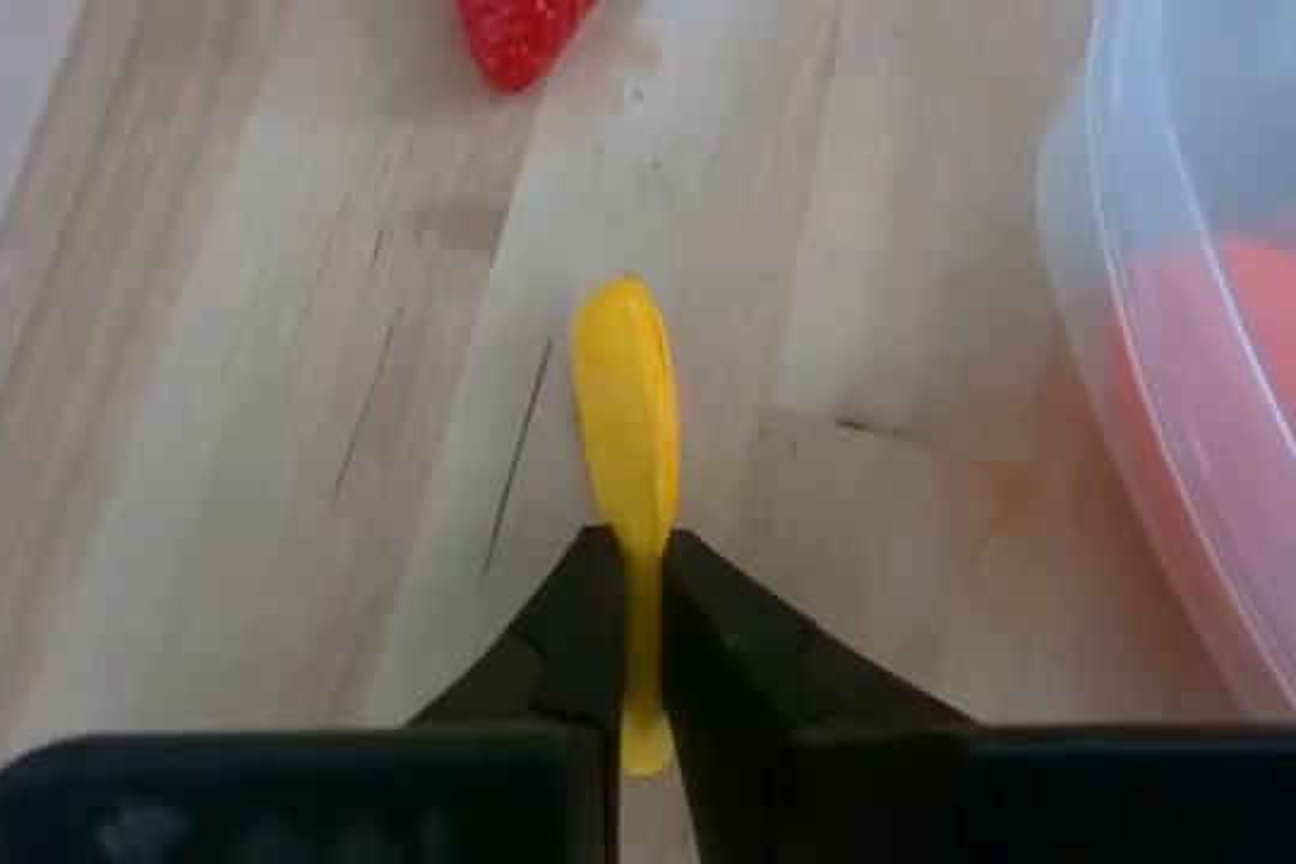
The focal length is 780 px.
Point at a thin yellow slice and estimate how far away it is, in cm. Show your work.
Position in the image: (625, 382)
Edges: (611, 283), (671, 752)
Apparent size = sqrt((671 - 611)**2 + (752 - 283)**2) = 473 px
Physical size ~ 6.2 cm
Distance from the camera = focal length * physical size / apparent size = 780 * 6.2 / 473 = 10.2 cm
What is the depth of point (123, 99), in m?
0.118
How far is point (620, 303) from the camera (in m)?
0.107
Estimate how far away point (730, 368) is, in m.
0.114
